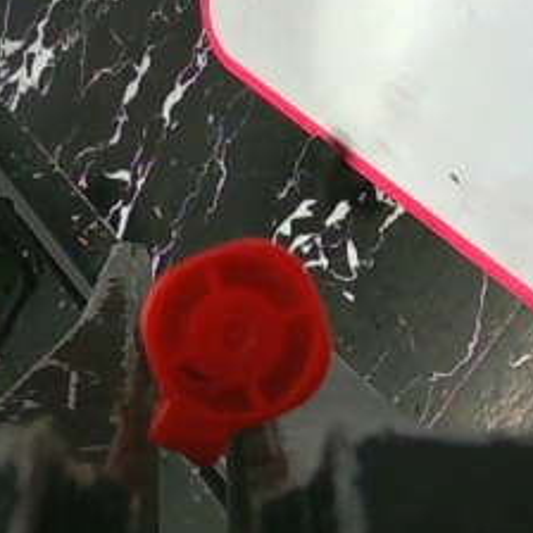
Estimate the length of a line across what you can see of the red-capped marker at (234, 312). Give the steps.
Real span: about 1.6 cm
Edges: (229, 244), (243, 427)
Span in the image = sqrt((243 - 229)^2 + (427 - 244)^2) = 184 px
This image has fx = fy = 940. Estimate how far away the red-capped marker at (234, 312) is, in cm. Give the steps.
Distance = focal length * real span / span in the image = 940 * 1.6 / 184 = 8.2 cm
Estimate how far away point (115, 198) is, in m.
0.49
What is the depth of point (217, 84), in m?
0.46
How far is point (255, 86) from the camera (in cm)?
41.0
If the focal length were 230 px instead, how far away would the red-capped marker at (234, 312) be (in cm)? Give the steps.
Distance = focal length * real span / span in the image = 230 * 1.6 / 184 = 2.0 cm
